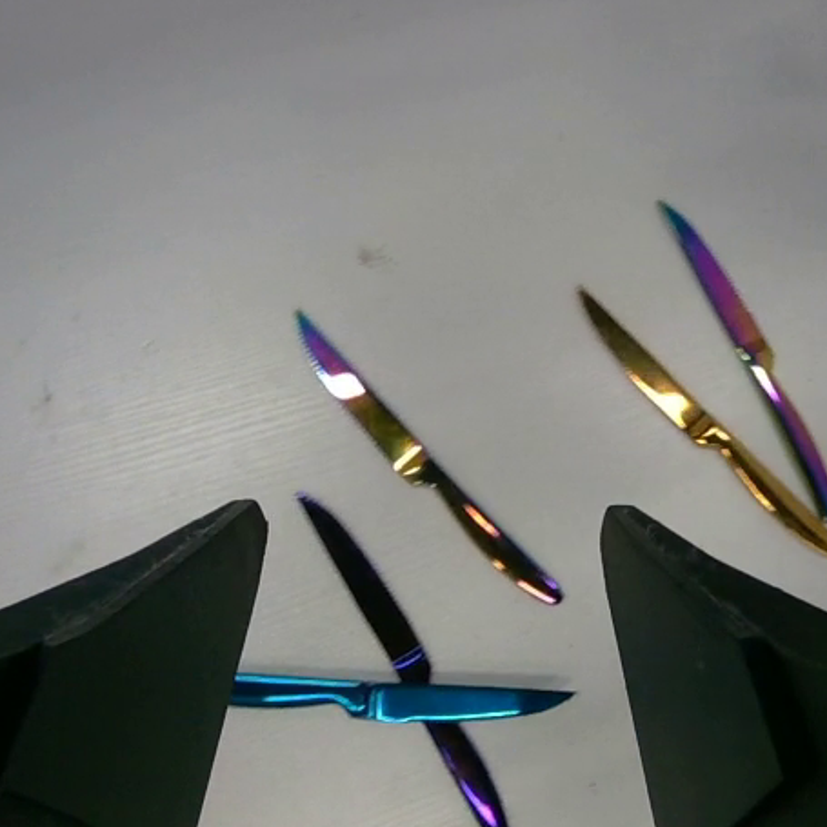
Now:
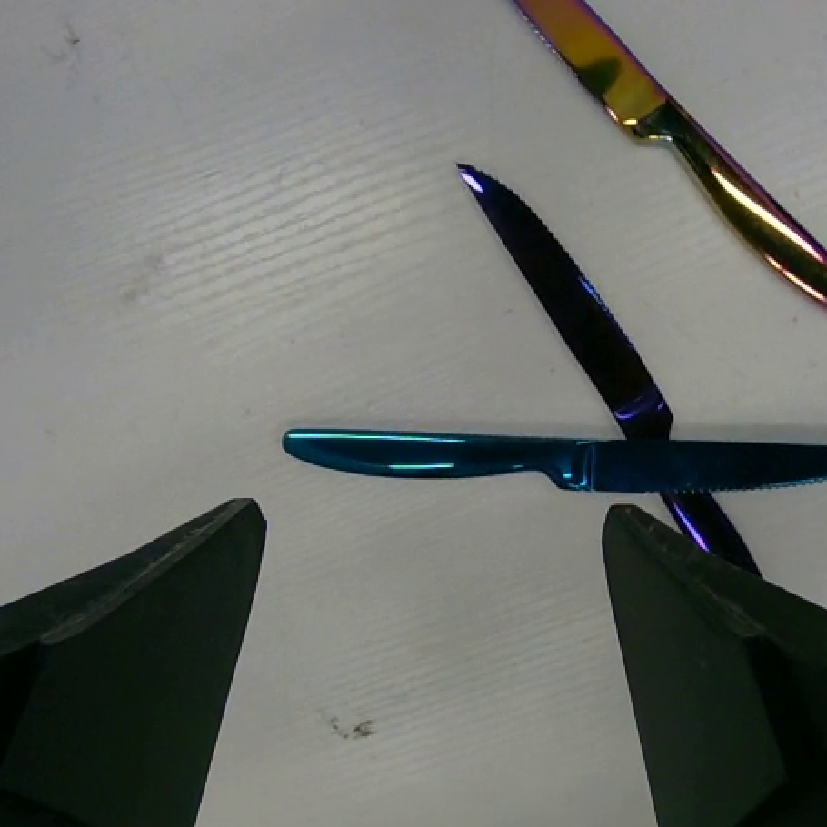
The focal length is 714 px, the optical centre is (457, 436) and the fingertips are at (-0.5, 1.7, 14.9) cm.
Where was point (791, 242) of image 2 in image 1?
[510, 551]
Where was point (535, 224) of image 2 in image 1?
[344, 534]
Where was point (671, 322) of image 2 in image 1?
[432, 602]
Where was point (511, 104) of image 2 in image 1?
[333, 457]
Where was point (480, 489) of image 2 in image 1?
[293, 717]
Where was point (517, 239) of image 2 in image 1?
[332, 542]
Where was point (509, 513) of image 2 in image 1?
[314, 736]
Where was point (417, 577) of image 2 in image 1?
[242, 785]
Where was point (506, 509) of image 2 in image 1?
[311, 734]
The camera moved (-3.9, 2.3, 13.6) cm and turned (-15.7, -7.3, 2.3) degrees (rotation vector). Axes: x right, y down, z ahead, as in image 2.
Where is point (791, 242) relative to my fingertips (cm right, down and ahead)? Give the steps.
In image 1: (510, 551)
Lens distortion: small
Corrected for the turn = (510, 551) rotated by (15.7, 7.3, -2.3) degrees = (603, 350)
Parallax in x = 603 - 791 = -188 px
Pixels from centre = 603 - 457 = 146 px
Depth = (focal length · move right - pixels from centre · move ahead) / parallax = (714 · (-3.9) - 146 · 13.6) / (-188) = (-2784.6 - 1985.6) / (-188) = -4770.2 / (-188) = 25.4 cm
Right of the camera ≈ 12.0 cm
Down from the camera ≈ -7.0 cm
Offset = (right, down, depth) - fingertips = (12.0, -7.0, 25.4) - (-0.5, 1.7, 14.9) = (12.5, -8.7, 10.5) cm
Between the fingers? no
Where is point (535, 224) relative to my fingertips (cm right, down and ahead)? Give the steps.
In image 1: (344, 534)
Lens distortion: small
Corrected for the turn = (344, 534) rotated by (15.7, 7.3, -2.3) degrees = (436, 340)
Parallax in y = 340 - 224 = 116 px
Pixels from centre = 340 - 436 = -96 px
Depth = (focal length · move down - pixels from centre · move ahead) / parallax = (714 · 2.3 - (-96) · 13.6) / 116 = (1642.2 - (-1305.6)) / 116 = 2947.8 / 116 = 25.4 cm
Right of the camera = (x - centre x) · depth / focal length = (535 - 457) · 25.4 / 714 = 2.8 cm
Down from the camera = (y - centre y) · depth / focal length = (224 - 436) · 25.4 / 714 = -7.5 cm
Offset = (right, down, depth) - fingertips = (2.8, -7.5, 25.4) - (-0.5, 1.7, 14.9) = (3.3, -9.2, 10.5) cm
Between the fingers? no
